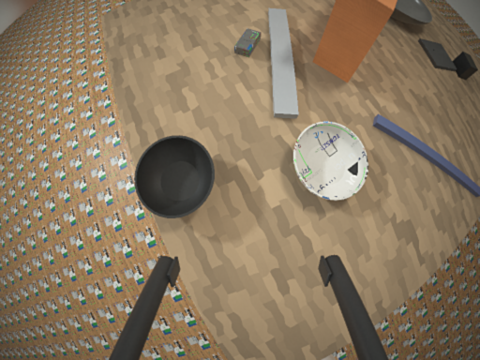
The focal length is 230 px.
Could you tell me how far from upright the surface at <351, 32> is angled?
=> ~0°
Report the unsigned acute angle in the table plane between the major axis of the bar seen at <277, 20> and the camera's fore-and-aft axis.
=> ~5°
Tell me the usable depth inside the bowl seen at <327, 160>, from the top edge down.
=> ~2.6 centimeters
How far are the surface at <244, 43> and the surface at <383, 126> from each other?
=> ~25.2 centimeters
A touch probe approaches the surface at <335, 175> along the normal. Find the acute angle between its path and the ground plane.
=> ~90°
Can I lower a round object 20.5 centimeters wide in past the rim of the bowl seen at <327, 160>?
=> Nope
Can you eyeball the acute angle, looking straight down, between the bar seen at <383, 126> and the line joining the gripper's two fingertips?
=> ~25°
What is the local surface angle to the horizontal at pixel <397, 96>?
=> ~0°
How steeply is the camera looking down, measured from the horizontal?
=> ~78°
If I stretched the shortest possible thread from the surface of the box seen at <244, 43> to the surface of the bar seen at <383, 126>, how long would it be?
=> ~22.2 centimeters
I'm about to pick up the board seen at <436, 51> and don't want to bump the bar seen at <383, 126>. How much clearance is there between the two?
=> ~24.4 centimeters
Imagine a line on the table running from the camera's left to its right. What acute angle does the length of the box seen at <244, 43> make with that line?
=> ~66°
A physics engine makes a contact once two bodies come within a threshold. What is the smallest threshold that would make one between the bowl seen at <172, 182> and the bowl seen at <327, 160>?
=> ~9.4 centimeters
